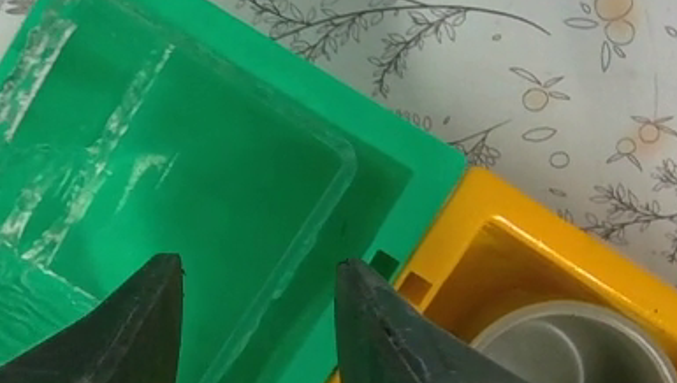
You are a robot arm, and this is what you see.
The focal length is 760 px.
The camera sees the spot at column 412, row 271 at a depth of 19.8 centimeters.
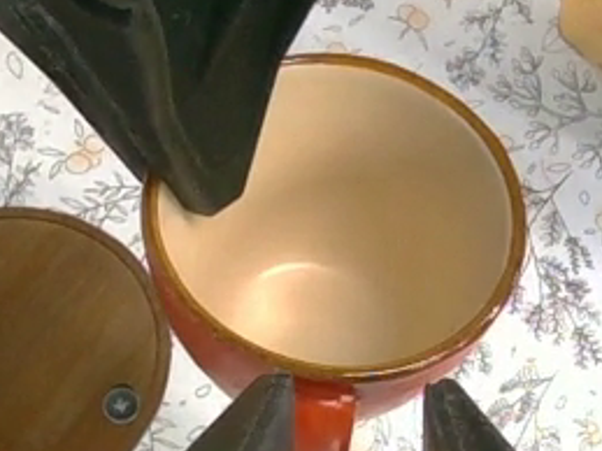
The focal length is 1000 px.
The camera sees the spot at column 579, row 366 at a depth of 39.0 centimeters.
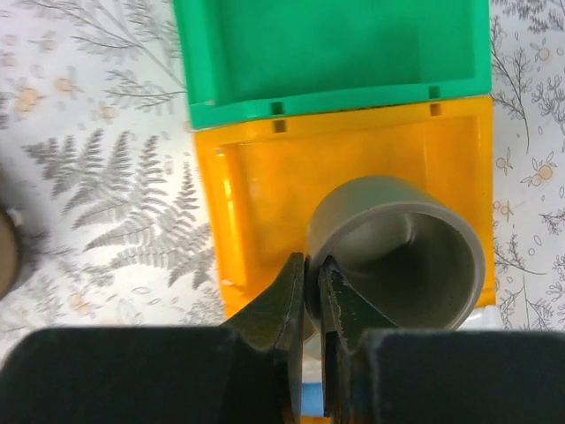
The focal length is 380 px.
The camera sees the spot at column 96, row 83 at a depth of 27.6 centimeters.
